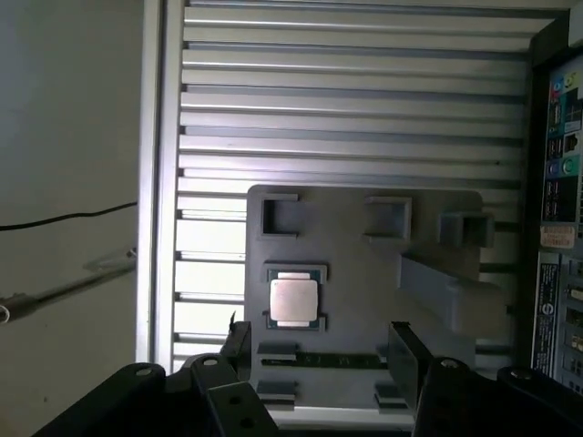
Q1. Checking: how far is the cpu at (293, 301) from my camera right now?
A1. 32.1 centimeters, roughly.

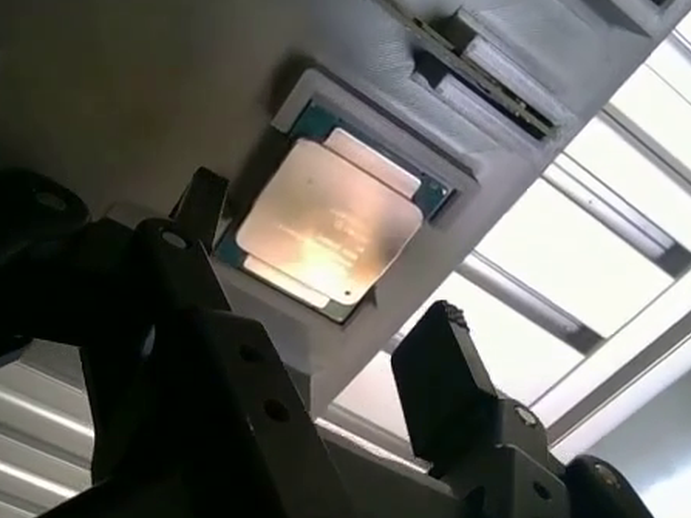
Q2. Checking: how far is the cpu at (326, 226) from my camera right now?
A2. 16.9 centimeters, roughly.

